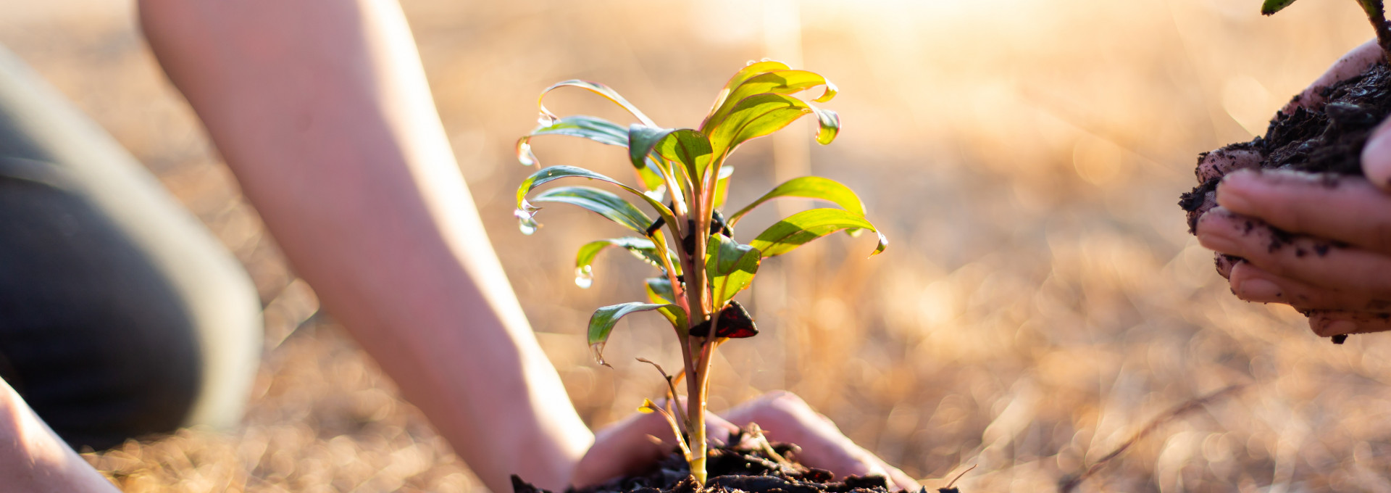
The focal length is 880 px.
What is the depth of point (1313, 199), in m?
0.37
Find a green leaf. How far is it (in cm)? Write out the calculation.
Position in the image: (576, 173)
Edges: (518, 191), (671, 211)
Span in pixels = sqrt((671 - 518)^2 + (211 - 191)^2) = 154 px
Real span ≈ 7.3 cm
Distance from the camera = focal length * real span / span in pixels = 880 * 7.3 / 154 = 41.7 cm
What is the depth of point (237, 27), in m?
0.63
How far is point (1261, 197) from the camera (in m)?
0.37
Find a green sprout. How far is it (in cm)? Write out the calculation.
Position in the image: (695, 219)
Edges: (650, 411), (750, 64)
Span in pixels = sqrt((750 - 650)^2 + (411 - 64)^2) = 361 px
Real span ≈ 18.3 cm
Distance from the camera = focal length * real span / span in pixels = 880 * 18.3 / 361 = 44.6 cm
